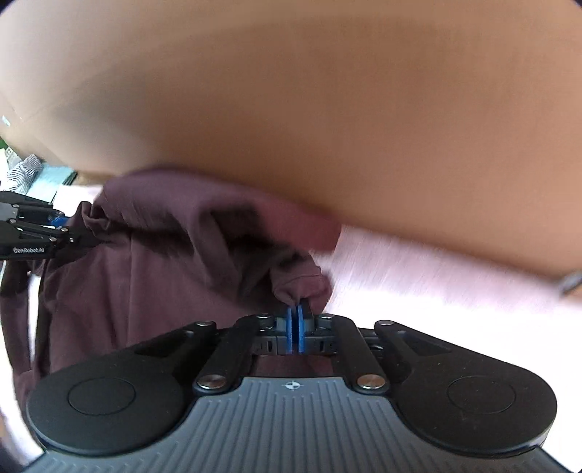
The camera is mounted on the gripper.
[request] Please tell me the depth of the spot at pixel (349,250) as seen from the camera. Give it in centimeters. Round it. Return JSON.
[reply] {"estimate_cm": 25}
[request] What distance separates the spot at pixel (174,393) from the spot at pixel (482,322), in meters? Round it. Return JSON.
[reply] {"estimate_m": 0.23}
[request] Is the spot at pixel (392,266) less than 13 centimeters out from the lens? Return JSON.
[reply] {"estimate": false}
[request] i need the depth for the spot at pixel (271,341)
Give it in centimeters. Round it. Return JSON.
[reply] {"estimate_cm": 10}
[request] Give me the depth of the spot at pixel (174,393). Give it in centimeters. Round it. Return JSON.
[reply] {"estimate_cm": 5}
